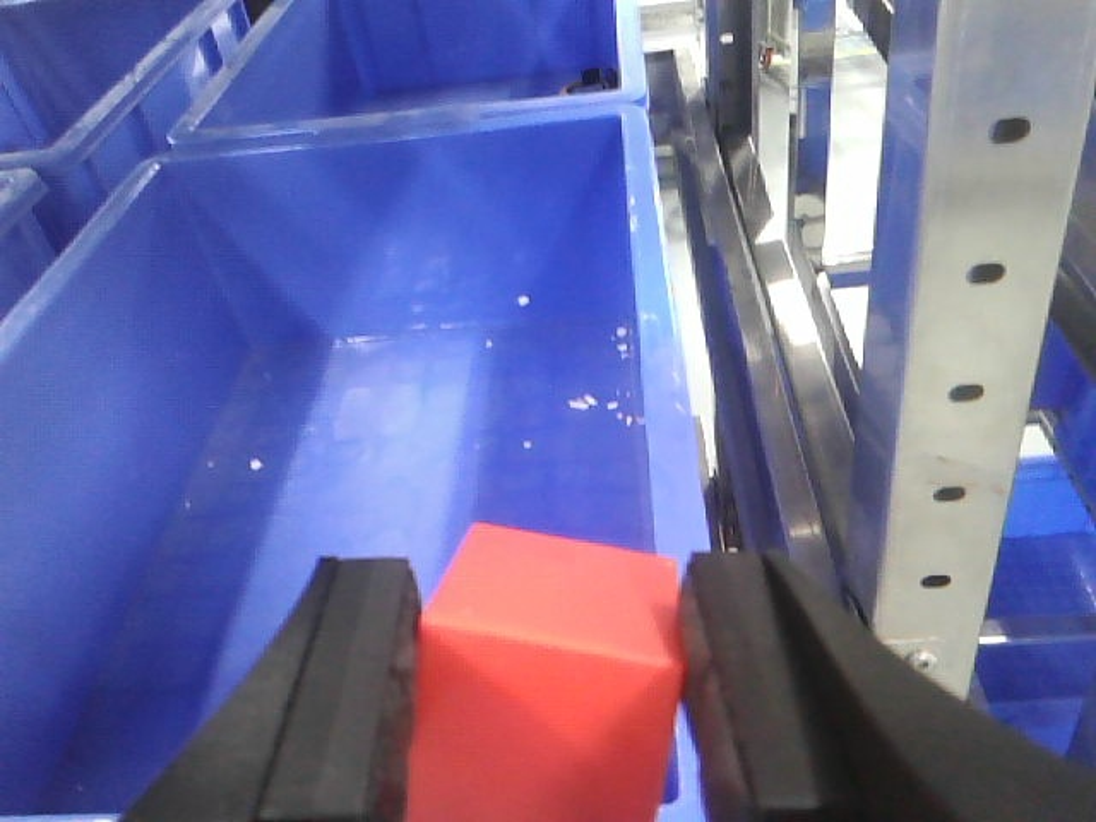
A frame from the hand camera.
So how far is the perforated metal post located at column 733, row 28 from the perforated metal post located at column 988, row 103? ~679 mm
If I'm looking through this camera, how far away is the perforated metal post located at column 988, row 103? ~264 mm
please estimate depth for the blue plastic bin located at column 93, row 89 ~981 mm
